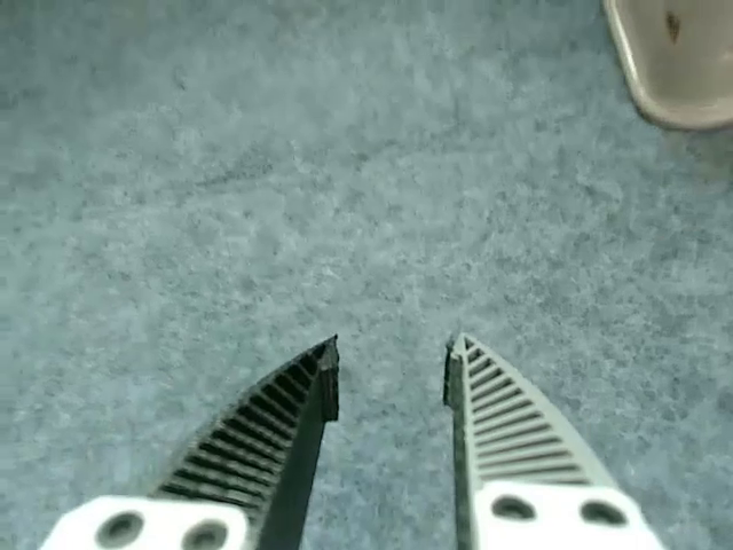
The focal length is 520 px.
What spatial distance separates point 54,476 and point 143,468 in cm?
4.1

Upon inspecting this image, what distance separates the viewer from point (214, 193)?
21.0 centimetres

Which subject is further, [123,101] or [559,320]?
[123,101]

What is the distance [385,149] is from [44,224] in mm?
164

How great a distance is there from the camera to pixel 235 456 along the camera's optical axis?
3.51 inches

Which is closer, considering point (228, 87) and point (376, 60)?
point (376, 60)

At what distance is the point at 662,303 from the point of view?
0.469 ft

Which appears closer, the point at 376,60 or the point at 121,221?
the point at 376,60

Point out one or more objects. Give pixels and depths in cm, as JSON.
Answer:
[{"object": "basket", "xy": [676, 69], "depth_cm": 14.3}]

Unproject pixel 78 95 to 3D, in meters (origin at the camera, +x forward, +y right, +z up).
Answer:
(0.261, -0.145, 0.091)

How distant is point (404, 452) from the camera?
5.94 inches

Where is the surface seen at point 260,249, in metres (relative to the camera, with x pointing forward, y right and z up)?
(0.194, -0.040, 0.010)

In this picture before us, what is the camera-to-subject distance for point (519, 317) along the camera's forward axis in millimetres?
154

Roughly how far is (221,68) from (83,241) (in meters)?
0.097

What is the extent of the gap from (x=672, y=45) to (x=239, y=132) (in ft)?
0.506

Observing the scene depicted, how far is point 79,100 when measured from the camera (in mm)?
260

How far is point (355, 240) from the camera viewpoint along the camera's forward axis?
18.1cm

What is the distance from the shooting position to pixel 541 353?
149mm
